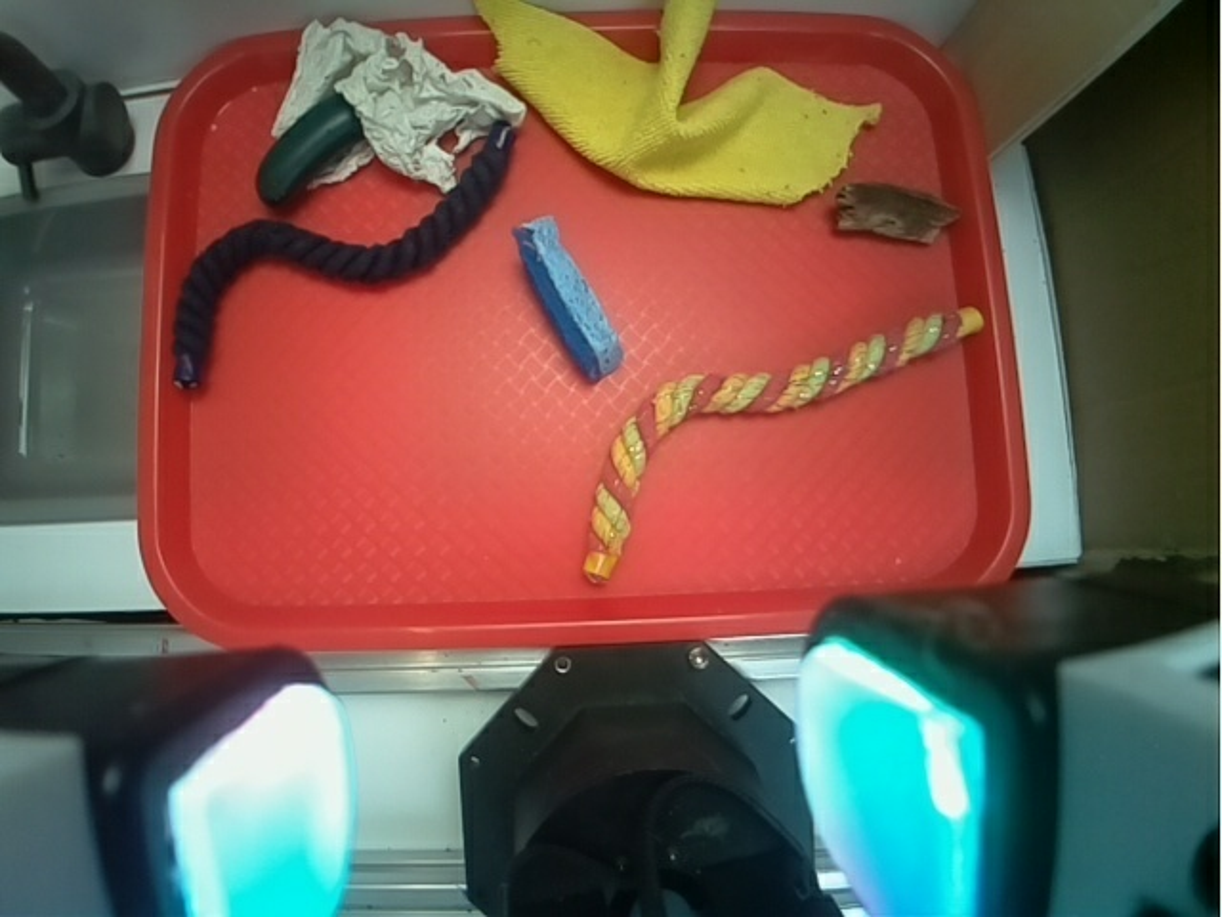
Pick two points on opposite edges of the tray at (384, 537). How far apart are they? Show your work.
Actual size ≈ 41.3 cm
Edge pixels: (143, 353), (1006, 309)
Apparent size = sqrt((1006 - 143)^2 + (353 - 309)^2) = 864 px
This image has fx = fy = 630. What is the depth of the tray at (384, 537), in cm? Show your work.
Distance = focal length * actual size / apparent size = 630 * 41.3 / 864 = 30.1 cm
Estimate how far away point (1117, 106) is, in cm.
25.7
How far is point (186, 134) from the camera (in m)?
0.299
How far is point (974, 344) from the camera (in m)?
0.300
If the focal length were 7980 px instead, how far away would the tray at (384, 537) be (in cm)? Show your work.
Distance = focal length * actual size / apparent size = 7980 * 41.3 / 864 = 381.5 cm
